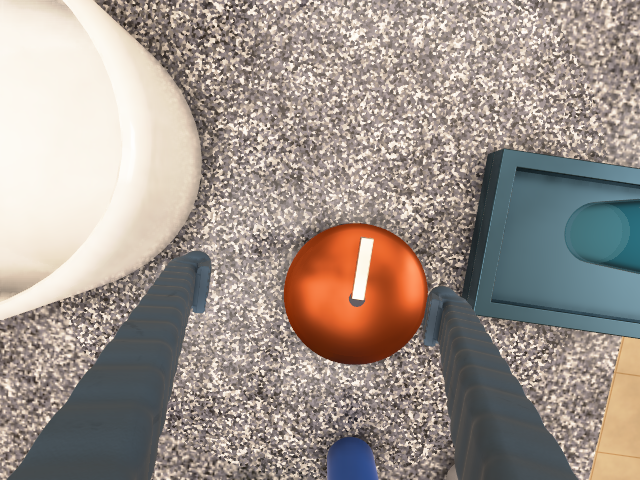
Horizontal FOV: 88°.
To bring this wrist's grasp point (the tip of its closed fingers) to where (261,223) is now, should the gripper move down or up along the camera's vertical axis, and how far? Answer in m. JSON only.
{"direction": "up", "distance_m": 0.070}

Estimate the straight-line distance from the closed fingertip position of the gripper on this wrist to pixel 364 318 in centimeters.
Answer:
12.3

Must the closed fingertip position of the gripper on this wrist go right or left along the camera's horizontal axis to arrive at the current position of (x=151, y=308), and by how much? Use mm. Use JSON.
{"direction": "left", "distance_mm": 76}

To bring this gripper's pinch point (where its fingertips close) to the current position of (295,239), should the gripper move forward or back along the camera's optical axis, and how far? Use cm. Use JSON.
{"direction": "forward", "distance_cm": 13.0}

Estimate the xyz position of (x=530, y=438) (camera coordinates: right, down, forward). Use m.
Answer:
(0.059, 0.056, 0.093)

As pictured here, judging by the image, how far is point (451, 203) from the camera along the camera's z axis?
0.42 meters

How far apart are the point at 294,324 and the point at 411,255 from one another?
16.8cm

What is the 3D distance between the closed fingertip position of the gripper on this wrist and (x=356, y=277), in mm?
98

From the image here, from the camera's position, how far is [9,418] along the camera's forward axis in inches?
17.80

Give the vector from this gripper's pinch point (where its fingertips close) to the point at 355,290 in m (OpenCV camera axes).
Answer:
(0.044, 0.010, 0.089)

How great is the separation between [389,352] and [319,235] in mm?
171

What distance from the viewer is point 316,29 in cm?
40.6

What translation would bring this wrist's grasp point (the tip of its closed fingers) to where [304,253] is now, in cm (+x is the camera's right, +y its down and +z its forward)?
(-1.7, -3.2, 10.4)

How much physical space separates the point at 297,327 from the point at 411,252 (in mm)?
169

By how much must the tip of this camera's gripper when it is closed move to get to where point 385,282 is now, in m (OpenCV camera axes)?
(0.081, 0.002, 0.098)

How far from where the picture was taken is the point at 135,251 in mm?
354

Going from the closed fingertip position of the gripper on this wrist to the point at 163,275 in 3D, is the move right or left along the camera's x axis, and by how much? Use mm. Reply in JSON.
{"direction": "left", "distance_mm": 102}

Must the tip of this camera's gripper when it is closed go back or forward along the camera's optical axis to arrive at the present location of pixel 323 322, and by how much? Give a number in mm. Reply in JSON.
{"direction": "forward", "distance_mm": 105}

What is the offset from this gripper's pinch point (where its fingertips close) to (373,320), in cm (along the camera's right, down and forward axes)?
(6.7, 4.9, 10.1)

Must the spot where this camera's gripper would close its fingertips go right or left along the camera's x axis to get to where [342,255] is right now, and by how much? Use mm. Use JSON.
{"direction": "right", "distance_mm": 29}
